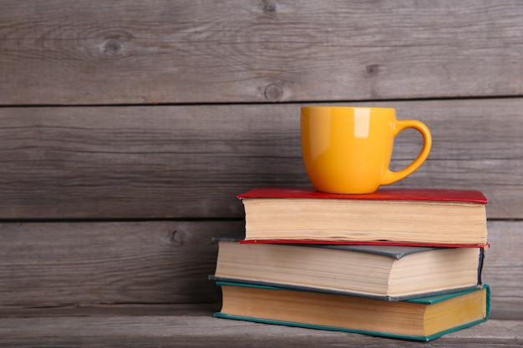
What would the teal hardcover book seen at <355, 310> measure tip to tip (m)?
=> Roughly 0.23m.
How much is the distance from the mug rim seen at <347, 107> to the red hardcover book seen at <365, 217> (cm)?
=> Somewhere around 10cm.
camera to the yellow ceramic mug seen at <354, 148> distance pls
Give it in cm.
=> 81cm or so.
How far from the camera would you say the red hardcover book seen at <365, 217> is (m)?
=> 0.79m from the camera.
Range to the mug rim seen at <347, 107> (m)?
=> The mug rim seen at <347, 107> sits about 0.82m away.
